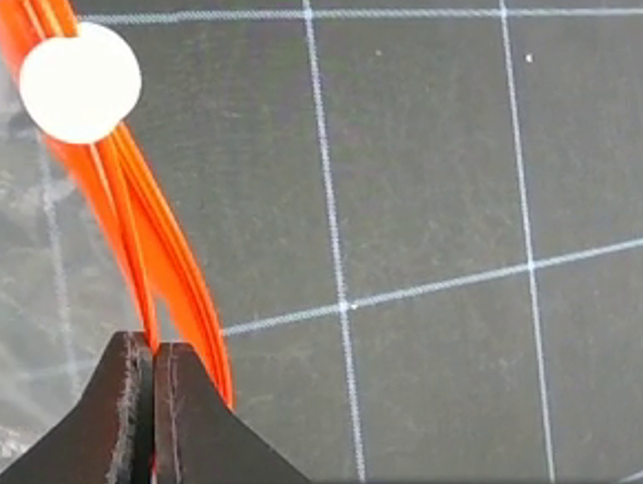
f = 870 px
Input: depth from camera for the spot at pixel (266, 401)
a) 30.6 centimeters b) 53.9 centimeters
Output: a
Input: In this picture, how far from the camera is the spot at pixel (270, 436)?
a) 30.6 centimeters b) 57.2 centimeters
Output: a
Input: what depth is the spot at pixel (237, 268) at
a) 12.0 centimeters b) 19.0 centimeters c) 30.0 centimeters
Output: c
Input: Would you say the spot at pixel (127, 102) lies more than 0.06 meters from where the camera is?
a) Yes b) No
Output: a
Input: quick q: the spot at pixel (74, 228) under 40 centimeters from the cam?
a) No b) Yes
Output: b
